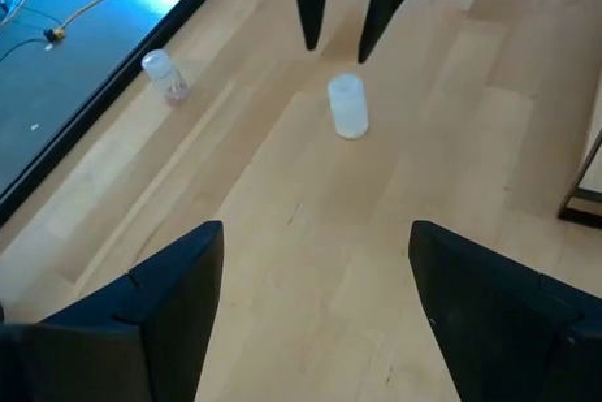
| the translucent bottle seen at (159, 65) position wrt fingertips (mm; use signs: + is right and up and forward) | (-150, 4, 408) |
